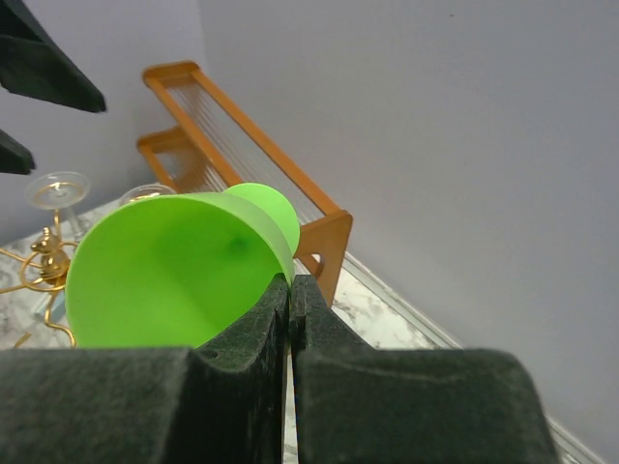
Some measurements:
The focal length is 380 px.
Q1. Is point (297,295) more than 6 in from where the picture was taken?
A1. nope

Q2. In this picture, how far from the camera is point (205,327)? Tell me briefly.
A2. Point (205,327) sits about 7.0 in away.

Q3. Looking from the camera, how much further away is point (92,28) than point (61,262)? Tell me briefly.
A3. by 12.0 in

Q4. Depth estimate for point (575,407), please. Tell me briefly.
A4. 23.3 in.

Q5. Point (340,168) — depth? Tell me briefly.
A5. Somewhere near 29.0 in.

